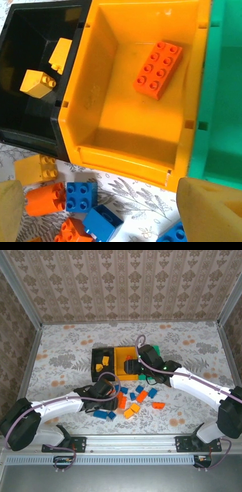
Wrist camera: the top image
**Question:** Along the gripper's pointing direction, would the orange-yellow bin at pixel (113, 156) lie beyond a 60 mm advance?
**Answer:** Yes

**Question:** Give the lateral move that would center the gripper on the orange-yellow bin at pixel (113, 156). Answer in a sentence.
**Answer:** The TCP must translate sideways to align with the orange-yellow bin at pixel (113, 156), by 15 mm to the right.

